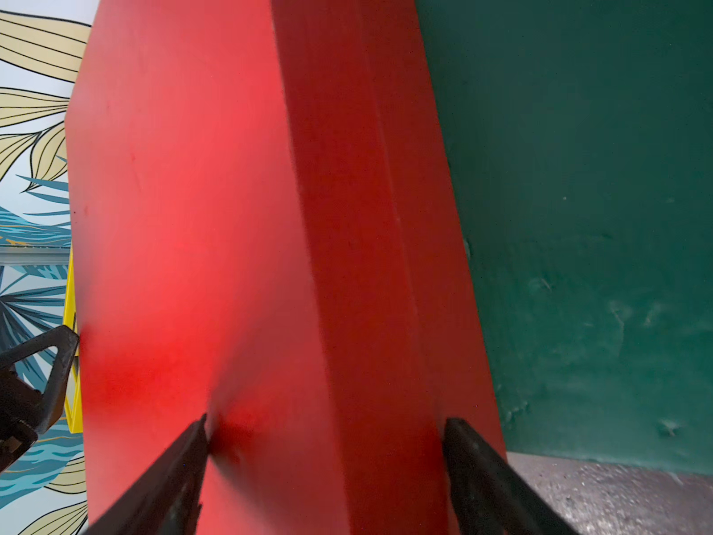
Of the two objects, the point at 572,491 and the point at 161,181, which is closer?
the point at 161,181

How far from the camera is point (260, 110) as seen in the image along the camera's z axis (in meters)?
0.077

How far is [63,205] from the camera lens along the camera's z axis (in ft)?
1.625

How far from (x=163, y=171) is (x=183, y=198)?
0.022m

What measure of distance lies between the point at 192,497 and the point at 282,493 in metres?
0.028

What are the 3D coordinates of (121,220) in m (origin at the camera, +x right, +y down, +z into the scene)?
(-0.126, -0.023, 0.148)

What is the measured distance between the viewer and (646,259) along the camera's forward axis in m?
0.127

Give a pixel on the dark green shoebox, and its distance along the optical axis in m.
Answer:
(600,208), 0.134 m

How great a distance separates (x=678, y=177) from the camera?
0.122m

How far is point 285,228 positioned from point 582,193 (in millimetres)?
130

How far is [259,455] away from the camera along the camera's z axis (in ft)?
0.268

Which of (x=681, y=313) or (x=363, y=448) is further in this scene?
(x=681, y=313)

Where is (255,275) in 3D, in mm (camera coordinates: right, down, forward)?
(-29, 2, 82)

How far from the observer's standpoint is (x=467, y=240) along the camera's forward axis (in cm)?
16.3

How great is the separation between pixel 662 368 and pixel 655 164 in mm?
71

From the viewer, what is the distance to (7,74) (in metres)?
0.274

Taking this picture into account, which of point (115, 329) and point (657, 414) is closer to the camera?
point (657, 414)

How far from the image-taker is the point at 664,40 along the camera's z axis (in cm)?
12.3
